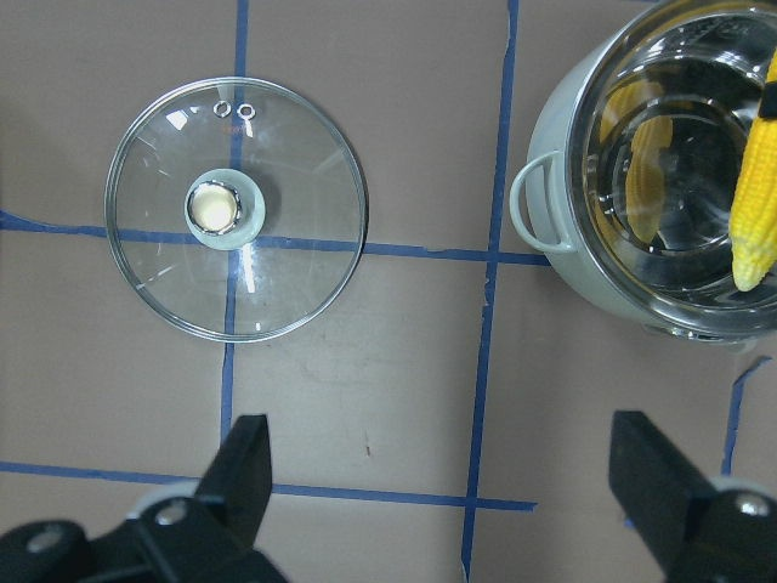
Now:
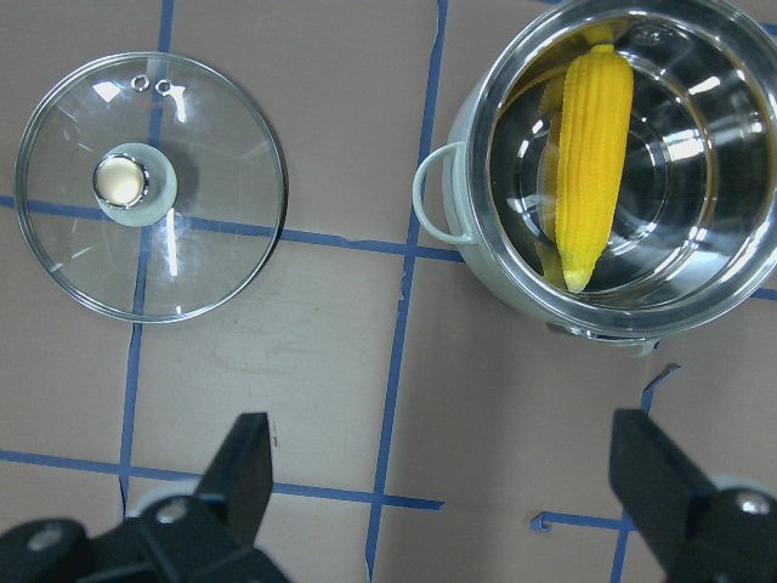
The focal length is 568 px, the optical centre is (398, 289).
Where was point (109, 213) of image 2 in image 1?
[201, 238]
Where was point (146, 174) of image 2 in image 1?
[237, 199]
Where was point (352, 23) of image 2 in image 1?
[425, 35]
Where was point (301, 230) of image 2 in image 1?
[383, 243]
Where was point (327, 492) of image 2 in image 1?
[421, 498]
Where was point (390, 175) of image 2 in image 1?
[469, 183]
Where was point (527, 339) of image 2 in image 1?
[613, 338]
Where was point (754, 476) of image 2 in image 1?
out of view
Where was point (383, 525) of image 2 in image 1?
[477, 527]
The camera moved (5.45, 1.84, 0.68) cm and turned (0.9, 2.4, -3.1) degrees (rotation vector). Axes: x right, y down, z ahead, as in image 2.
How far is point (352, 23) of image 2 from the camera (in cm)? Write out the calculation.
Same point in image 1: (425, 35)
Lens distortion: small
Without the rotation = (425, 35) rotated by (-0.9, -2.4, 3.1) degrees = (414, 47)
Disparity in x = 414 - 352 = 62 px
Pixels from centre = 414 - 398 = 16 px
Depth = (focal length * move right - pixels from centre * move ahead) / disparity = (568 * 5.45 - 16 * 0.68) / 62 = (3095.6 - 10.88) / 62 = 3084.72 / 62 = 49.8 cm
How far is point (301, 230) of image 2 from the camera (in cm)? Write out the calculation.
Same point in image 1: (383, 243)
Lens distortion: small
Without the rotation = (383, 243) rotated by (-0.9, -2.4, 3.1) degrees = (361, 251)
Disparity in x = 361 - 301 = 60 px
Pixels from centre = 361 - 398 = -37 px
Depth = (focal length * move right - pixels from centre * move ahead) / disparity = (568 * 5.45 - (-37) * 0.68) / 60 = (3095.6 - (-25.16)) / 60 = 3120.76 / 60 = 52.0 cm
